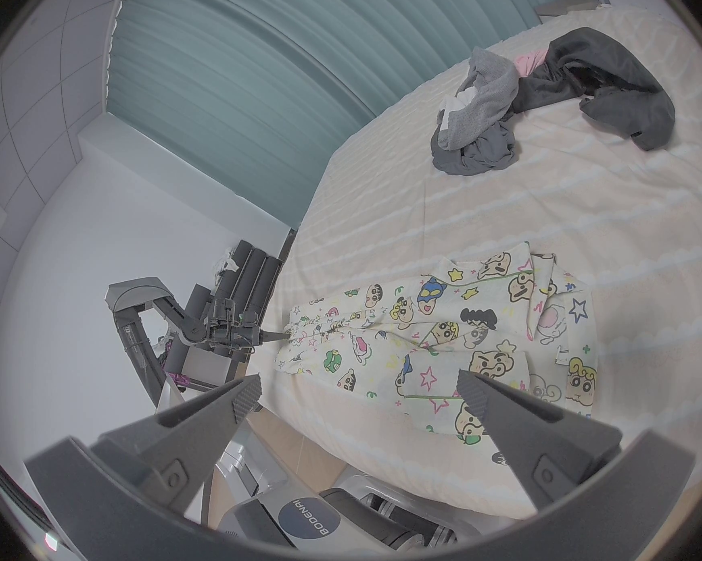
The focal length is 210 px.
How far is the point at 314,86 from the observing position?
3.544 feet

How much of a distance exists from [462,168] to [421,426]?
427 millimetres

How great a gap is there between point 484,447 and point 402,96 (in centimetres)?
166.6

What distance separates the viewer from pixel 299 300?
0.647 m

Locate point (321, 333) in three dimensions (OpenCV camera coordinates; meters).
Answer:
(-0.066, 0.117, 0.455)

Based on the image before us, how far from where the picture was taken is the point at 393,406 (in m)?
0.258

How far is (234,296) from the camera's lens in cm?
195.5

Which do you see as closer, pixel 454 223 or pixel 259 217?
pixel 454 223

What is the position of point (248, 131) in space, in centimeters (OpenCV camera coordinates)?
(-88.2, -126.1, 143.4)

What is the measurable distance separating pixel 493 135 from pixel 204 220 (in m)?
2.439

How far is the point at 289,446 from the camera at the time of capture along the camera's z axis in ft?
3.301

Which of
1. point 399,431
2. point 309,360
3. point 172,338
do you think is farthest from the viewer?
point 172,338

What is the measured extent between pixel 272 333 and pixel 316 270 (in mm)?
232

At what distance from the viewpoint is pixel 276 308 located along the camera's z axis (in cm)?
76.0

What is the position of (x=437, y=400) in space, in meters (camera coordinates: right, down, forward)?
(0.093, 0.132, 0.201)

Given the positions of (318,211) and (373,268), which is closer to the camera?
(373,268)

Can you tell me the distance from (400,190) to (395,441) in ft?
1.724

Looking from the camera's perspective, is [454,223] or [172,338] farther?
[172,338]

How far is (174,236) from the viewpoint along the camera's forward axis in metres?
1.681

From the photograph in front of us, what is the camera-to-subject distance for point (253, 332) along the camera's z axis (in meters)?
0.474

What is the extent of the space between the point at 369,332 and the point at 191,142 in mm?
2447

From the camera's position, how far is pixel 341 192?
31.67 inches

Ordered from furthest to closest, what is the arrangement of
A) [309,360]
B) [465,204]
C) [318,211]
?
[318,211] → [309,360] → [465,204]
